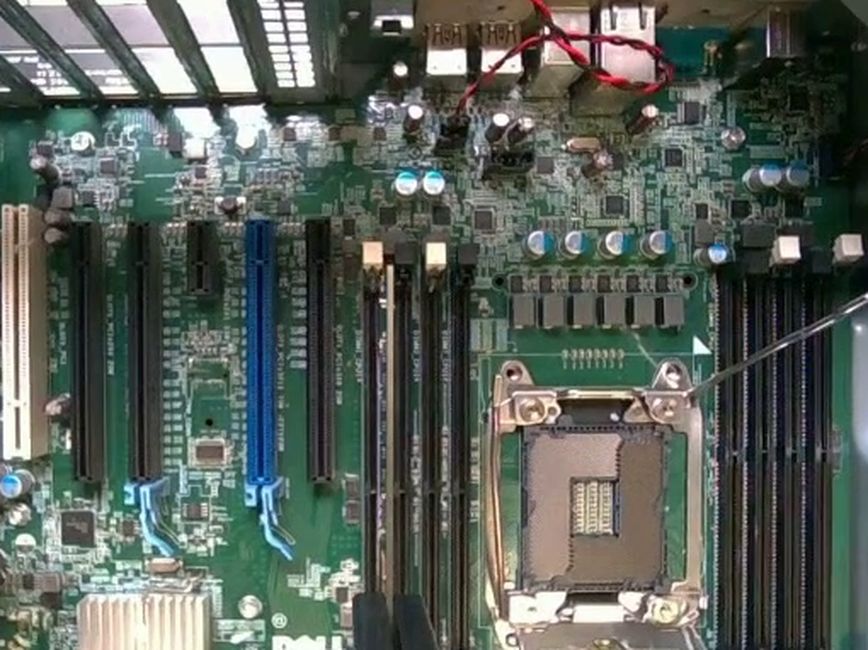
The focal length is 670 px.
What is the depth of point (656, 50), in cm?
19.9
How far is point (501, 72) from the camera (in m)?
0.219
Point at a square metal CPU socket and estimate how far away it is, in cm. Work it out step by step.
Position in the image: (594, 480)
Endpoints: (593, 429), (593, 591)
Apparent span = 591 - 429 = 162 px
Physical span ≈ 5.7 cm
Depth = focal length * physical span / apparent span = 670 * 5.7 / 162 = 23.6 cm
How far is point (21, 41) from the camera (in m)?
0.192
